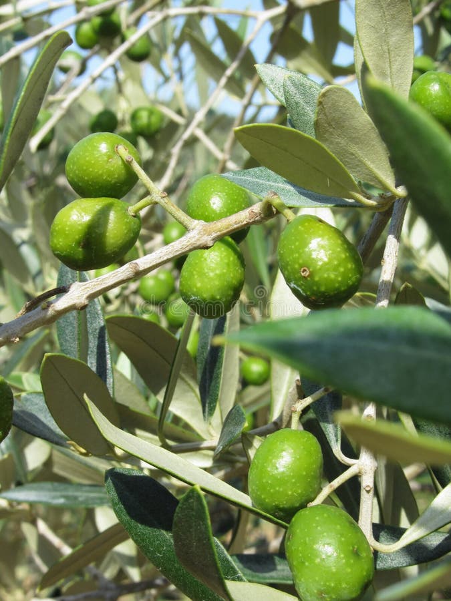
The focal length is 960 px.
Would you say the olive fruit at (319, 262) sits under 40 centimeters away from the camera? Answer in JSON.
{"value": true}
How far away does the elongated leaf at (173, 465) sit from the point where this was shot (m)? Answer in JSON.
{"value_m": 0.208}
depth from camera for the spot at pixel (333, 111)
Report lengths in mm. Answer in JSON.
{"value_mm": 203}
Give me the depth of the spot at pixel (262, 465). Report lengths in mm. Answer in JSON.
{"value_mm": 217}
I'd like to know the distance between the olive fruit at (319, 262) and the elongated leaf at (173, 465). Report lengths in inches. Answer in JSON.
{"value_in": 2.1}
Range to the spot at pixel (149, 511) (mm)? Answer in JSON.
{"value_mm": 220}
